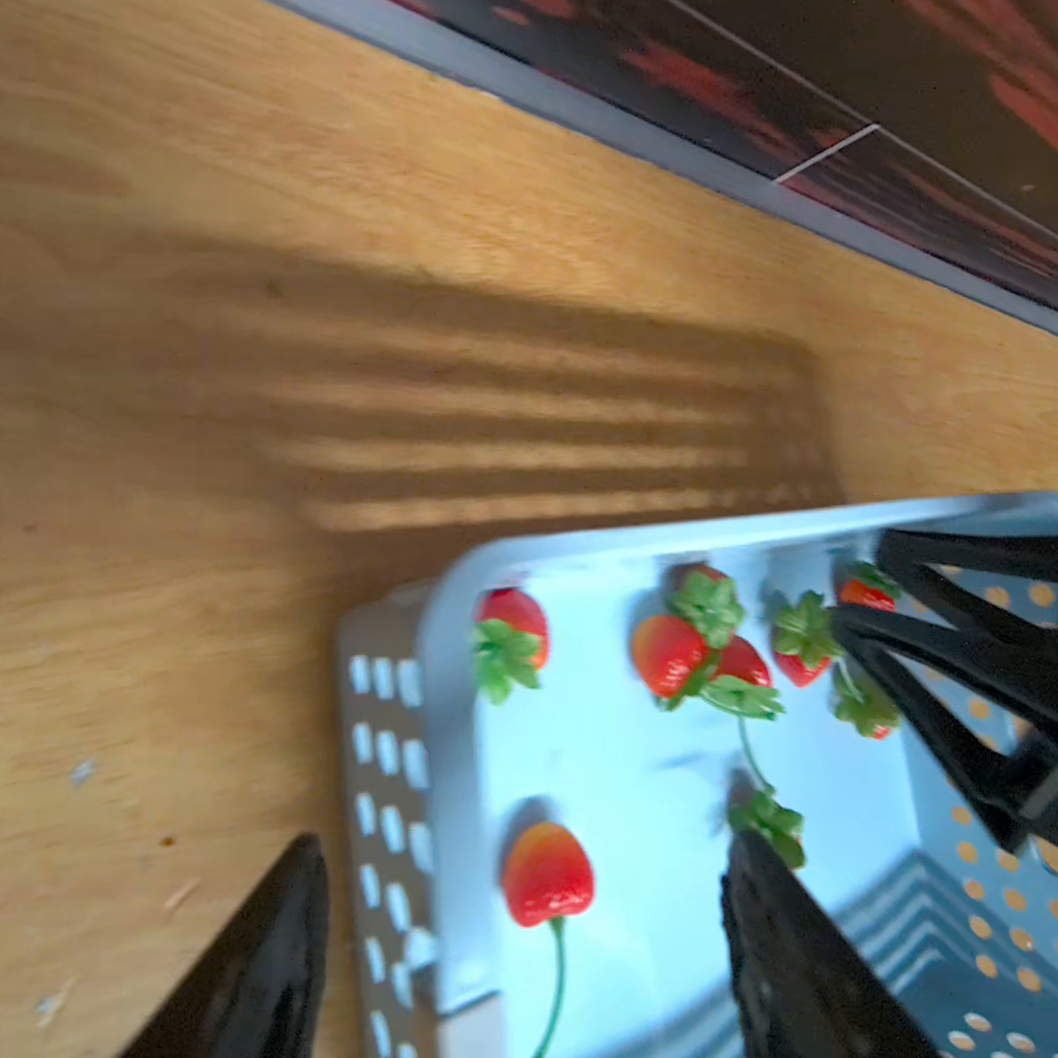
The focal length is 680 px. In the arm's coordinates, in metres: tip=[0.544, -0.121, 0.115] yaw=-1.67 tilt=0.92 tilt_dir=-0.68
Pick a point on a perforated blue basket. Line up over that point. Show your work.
Perforated blue basket: pixel (389, 808)
Where the gripper would land: (503, 858)
Gap right in the image ≈ 0.018 m (measured in the arm's xy plane; from this camera angle, the point appears left of the landing spot)
Gap up in the image ≈ -0.006 m (measured in the arm's xy plane; from this camera angle, the point appears above the landing spot)
Image right, in the arm's axes = (cos(yaw), sin(yaw)) = (cos(-1.67), sin(-1.67)) = (-0.099, -0.995)
Image up, in the arm's axes = (-sin(yaw), cos(yaw)) = (0.995, -0.099)
Move = gap right × image right + gap up × image up = 0.018 × (-0.099, -0.995) + (-0.006) × (0.995, -0.099) = (-0.008, -0.017) m
New position = tip + move = (0.544, -0.121) + (-0.008, -0.017) = (0.536, -0.138) m
Length of the move = √((-0.008)² + (-0.017)²) = 0.019 m
Lined up before moving (within 0.02 m)? 0.019 < 0.02, so yes
